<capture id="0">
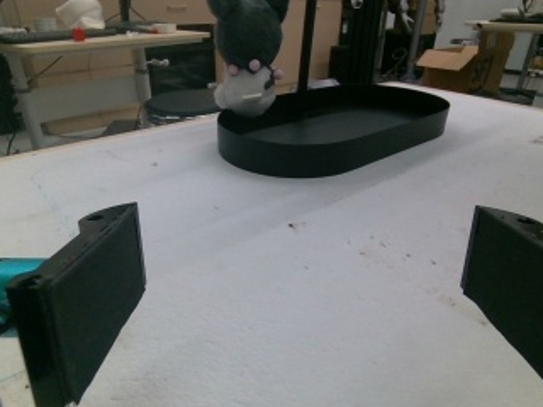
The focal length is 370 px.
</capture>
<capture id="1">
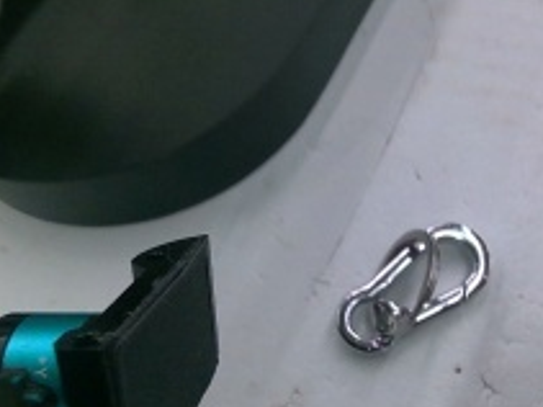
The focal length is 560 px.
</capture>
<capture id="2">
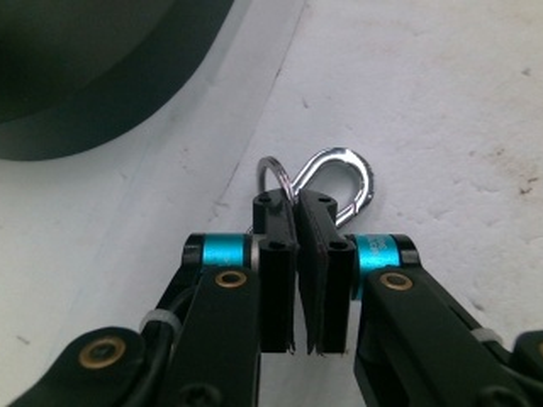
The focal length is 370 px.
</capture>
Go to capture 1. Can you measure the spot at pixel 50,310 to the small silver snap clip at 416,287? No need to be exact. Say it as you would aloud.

Eleven centimetres.

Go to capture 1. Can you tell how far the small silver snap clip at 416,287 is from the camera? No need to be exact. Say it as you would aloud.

Sixteen centimetres.

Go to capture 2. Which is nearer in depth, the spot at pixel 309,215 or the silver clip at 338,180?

The spot at pixel 309,215.

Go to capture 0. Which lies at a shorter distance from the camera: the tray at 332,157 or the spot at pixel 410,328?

The spot at pixel 410,328.

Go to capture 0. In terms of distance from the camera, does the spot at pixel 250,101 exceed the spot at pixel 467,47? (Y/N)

N.

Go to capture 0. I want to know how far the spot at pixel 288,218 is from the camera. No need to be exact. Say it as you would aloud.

Twenty-five centimetres.

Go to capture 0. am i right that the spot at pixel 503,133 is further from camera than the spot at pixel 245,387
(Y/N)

Y.

